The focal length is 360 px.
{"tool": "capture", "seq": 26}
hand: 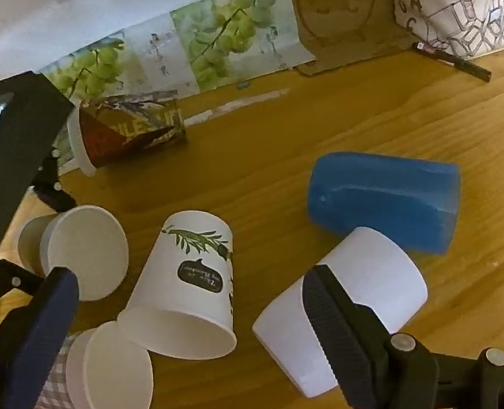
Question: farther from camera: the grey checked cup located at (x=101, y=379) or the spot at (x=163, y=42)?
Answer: The spot at (x=163, y=42)

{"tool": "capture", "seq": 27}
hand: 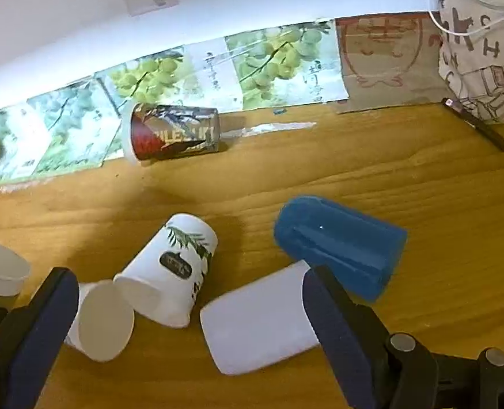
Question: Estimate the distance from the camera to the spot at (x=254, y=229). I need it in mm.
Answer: 356 millimetres

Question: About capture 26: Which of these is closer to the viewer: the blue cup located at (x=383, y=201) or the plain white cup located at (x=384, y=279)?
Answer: The plain white cup

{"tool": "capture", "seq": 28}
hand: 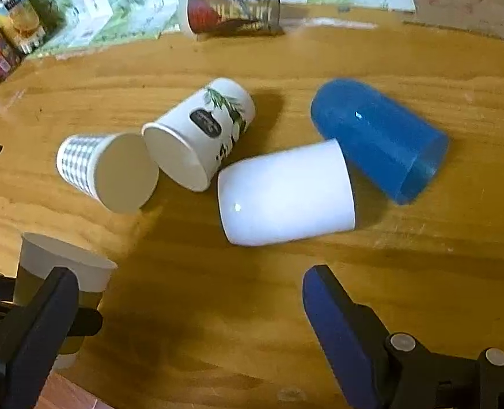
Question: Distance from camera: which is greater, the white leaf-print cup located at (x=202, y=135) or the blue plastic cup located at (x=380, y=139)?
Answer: The white leaf-print cup

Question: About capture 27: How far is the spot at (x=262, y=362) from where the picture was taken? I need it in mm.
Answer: 235 millimetres

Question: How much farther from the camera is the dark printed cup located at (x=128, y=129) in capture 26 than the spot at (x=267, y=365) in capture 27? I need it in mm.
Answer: 60 millimetres

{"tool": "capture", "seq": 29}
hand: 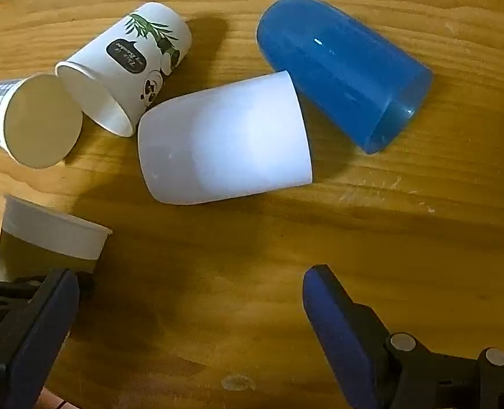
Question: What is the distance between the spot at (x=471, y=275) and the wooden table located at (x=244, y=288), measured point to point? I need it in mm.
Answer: 139 millimetres

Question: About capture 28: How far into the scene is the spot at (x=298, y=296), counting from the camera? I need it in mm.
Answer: 242 millimetres

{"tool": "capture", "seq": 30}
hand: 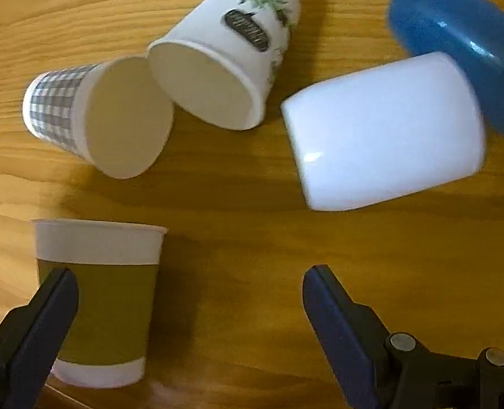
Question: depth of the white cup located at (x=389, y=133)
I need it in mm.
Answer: 142 millimetres

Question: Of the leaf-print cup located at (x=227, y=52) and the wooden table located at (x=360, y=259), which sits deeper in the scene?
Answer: The wooden table

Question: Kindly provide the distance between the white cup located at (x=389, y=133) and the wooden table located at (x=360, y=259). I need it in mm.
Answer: 70 millimetres

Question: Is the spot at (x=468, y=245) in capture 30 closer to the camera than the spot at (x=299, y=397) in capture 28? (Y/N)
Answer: Y

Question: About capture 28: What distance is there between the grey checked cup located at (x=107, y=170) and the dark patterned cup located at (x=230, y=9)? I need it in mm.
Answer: 241 millimetres

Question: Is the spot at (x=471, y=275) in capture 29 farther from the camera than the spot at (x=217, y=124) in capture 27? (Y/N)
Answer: N

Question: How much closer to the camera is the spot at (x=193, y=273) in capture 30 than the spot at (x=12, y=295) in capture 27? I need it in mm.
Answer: 29 millimetres

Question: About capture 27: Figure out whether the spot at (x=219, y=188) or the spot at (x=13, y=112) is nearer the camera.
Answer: The spot at (x=219, y=188)

